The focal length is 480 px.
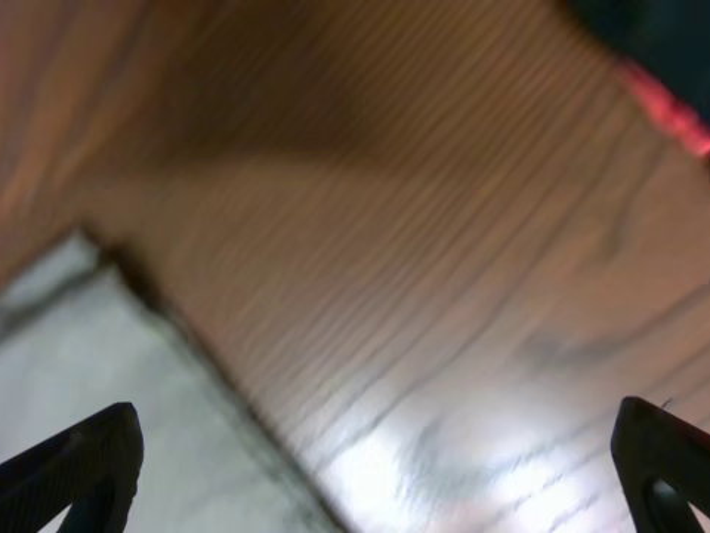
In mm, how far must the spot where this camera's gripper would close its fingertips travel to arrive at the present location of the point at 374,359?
109

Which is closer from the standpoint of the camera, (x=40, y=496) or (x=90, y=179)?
(x=40, y=496)

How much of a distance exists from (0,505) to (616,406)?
217mm

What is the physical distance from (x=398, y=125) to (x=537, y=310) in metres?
0.097

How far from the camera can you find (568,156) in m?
0.193

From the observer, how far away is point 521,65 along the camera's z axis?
18.9 centimetres

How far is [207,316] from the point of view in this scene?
20.2cm

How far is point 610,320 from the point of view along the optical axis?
7.93 inches

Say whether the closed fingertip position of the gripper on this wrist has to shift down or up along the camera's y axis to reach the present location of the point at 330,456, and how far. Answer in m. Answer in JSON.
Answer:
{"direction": "down", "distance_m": 0.048}

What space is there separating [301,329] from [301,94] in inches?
3.76

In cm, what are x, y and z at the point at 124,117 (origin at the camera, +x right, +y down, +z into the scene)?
(-9.1, -5.9, 19.3)

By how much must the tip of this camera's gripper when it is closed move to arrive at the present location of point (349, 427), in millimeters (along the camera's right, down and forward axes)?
(-5, 35, 113)

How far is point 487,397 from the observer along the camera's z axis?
206 millimetres

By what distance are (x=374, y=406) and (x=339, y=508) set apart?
5.0 centimetres

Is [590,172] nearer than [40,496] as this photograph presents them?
No

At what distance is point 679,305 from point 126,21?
256 millimetres

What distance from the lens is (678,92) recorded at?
0.181 m

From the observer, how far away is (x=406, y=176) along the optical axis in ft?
0.640

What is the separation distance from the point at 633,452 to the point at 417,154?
13.8cm

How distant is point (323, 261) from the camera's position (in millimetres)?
199

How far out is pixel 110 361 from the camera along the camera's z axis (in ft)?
0.671

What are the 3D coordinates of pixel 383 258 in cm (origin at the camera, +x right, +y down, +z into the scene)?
(1.2, -0.3, 19.9)

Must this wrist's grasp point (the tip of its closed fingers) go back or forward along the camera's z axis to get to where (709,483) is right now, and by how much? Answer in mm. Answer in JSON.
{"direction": "back", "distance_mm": 30}

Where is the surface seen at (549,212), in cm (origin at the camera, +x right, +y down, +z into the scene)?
(8.1, -2.3, 19.6)

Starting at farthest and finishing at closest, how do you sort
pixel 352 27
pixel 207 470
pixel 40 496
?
pixel 207 470 → pixel 352 27 → pixel 40 496

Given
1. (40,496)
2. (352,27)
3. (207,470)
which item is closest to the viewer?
(40,496)
